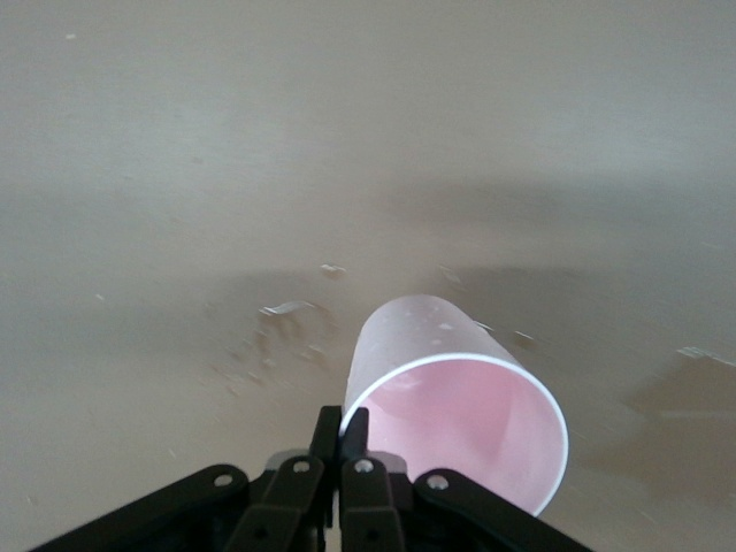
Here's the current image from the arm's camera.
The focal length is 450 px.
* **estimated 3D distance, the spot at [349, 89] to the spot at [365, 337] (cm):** 17.7
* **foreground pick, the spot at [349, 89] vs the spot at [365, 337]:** spot at [365, 337]
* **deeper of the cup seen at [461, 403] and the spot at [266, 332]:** spot at [266, 332]
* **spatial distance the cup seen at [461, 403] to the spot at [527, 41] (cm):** 23.3
